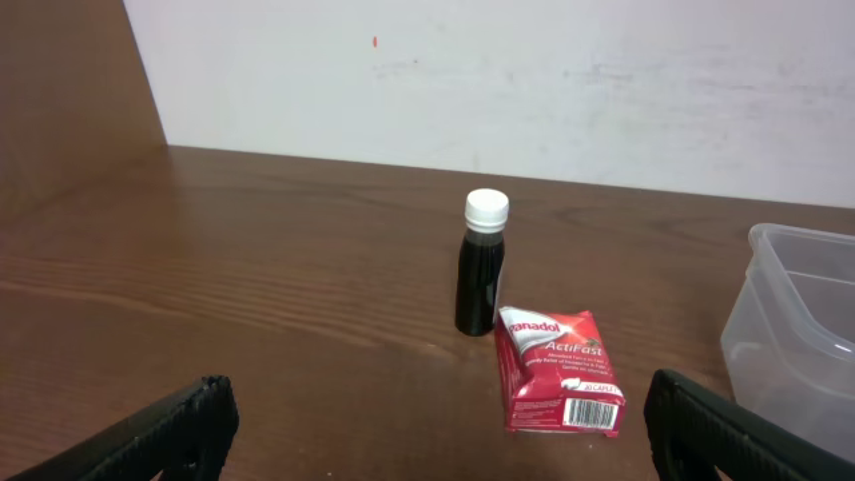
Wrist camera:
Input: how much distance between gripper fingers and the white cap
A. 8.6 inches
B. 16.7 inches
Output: A.
